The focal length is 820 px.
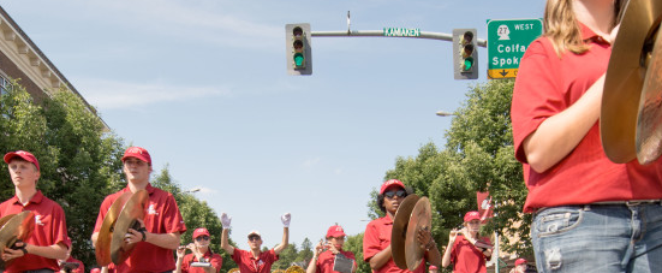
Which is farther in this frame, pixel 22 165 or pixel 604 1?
pixel 22 165

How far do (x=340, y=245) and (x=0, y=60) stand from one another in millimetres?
32737

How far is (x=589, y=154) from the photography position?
2458 mm

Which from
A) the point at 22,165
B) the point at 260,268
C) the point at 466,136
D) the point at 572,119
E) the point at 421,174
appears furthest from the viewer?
the point at 421,174

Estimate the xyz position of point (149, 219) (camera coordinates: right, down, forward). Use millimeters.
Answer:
(-1371, 629, 6128)

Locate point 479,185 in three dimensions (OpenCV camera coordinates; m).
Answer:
(6.09, 2.03, 33.35)

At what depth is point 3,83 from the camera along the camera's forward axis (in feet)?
129

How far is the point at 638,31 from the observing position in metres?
2.03

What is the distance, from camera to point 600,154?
244 centimetres

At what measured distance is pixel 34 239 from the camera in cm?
639

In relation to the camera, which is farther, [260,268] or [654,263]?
[260,268]

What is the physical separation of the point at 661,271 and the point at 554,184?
0.39 metres

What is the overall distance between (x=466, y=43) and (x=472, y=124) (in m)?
18.0

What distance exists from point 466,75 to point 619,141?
1458 centimetres

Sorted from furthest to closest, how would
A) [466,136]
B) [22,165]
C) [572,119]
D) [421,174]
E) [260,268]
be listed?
[421,174]
[466,136]
[260,268]
[22,165]
[572,119]

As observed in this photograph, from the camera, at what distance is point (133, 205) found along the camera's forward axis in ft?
19.3

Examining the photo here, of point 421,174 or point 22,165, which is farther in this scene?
point 421,174

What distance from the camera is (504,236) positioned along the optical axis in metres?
33.6

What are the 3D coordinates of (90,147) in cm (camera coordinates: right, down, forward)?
(-963, 45, 3264)

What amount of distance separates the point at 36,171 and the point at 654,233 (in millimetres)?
5414

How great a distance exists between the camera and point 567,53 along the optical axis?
8.60ft

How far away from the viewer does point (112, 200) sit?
20.2ft

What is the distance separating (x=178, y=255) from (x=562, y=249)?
319 inches
